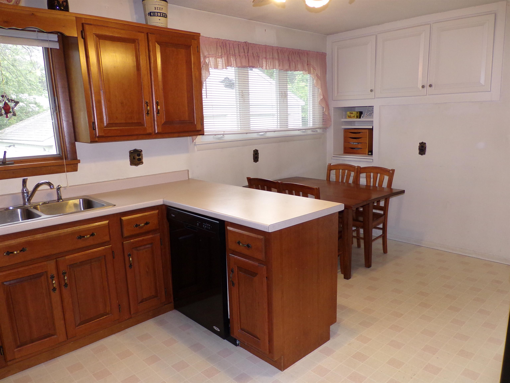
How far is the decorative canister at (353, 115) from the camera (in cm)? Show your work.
Edge pixels: (346, 114), (362, 114)
Physical span: about 21.0 cm
Span in the image = 362 - 346 = 16 px
Focal length: about 380 px
Distance = focal length * physical span / span in the image = 380 * 21.0 / 16 = 498.8 cm
